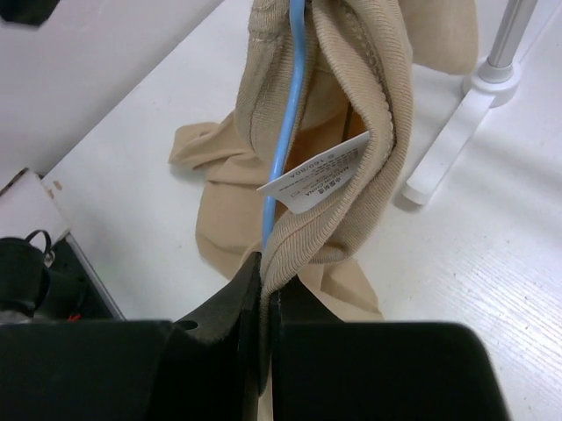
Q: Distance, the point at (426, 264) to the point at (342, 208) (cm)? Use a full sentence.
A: In the real scene, the point at (426, 264) and the point at (342, 208) are separated by 31.1 cm, point to point.
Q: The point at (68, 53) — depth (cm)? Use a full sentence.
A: Measured from the camera, the point at (68, 53) is 56.2 cm away.
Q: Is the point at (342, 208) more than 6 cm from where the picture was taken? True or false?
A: true
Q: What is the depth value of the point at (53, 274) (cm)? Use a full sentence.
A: In camera coordinates, the point at (53, 274) has a depth of 44.8 cm.
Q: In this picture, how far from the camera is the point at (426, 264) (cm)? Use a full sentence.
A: The point at (426, 264) has a depth from the camera of 37.0 cm.
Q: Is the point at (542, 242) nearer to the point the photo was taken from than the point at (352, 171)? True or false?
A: false
